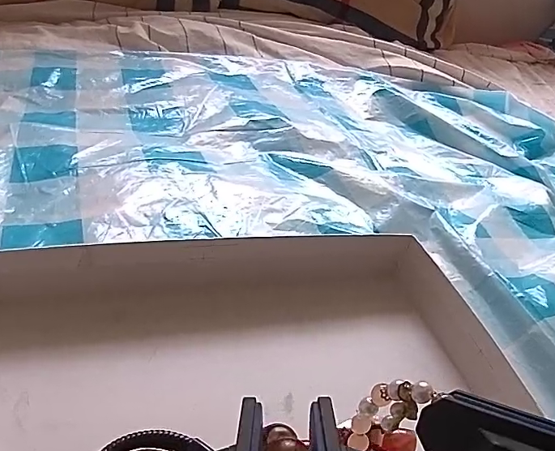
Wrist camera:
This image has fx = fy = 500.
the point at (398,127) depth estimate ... 643 mm
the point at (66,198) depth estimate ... 342 mm
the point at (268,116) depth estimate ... 547 mm
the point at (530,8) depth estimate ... 1209 mm
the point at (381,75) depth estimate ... 763 mm
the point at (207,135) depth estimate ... 487 mm
